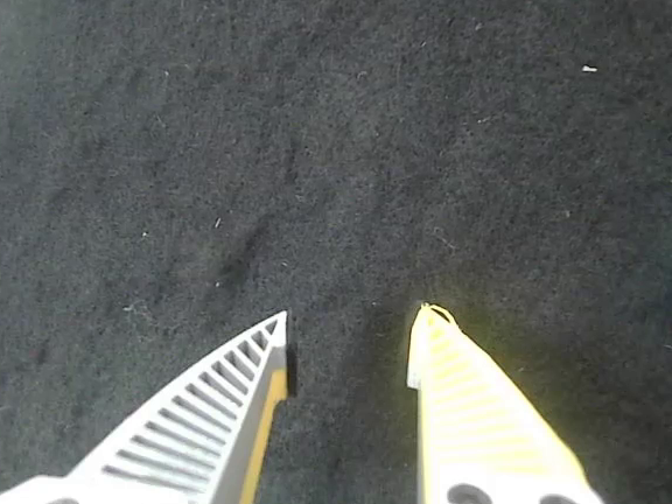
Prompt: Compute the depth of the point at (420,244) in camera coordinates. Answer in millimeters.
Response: 145 mm

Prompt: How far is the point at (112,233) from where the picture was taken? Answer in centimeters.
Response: 16.5 cm

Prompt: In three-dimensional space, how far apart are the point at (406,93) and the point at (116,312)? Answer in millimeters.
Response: 108 mm

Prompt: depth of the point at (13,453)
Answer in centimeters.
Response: 15.8 cm

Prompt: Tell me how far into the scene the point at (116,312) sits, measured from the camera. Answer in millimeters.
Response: 159 mm

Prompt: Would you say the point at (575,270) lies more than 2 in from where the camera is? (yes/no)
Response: yes

